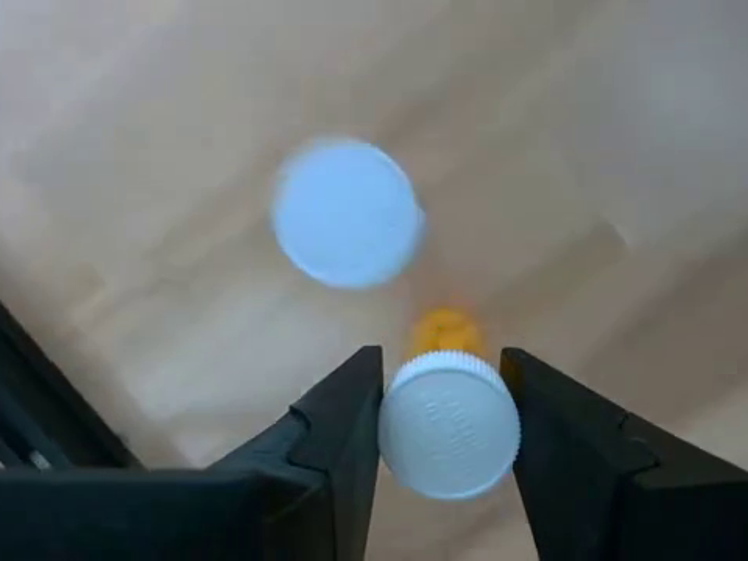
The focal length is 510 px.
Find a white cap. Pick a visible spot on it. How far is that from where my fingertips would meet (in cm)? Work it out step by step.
Where the fingertips would meet: pixel (450, 372), depth ≈ 11.0 cm
White cap: pixel (451, 435), depth ≈ 8.4 cm
Ahead = object depth - fingertip depth = 8.4 - 11.0 = -2.6 cm
Right of the fingertips ≈ -0.2 cm
Down from the fingertips ≈ 0.6 cm
Total distance = √(ahead² + right² + down²) = √((-2.6)² + (-0.2)² + 0.6²) = 2.7 cm
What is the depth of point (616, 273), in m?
0.15
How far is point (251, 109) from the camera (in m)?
0.15
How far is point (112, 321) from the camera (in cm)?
16.8
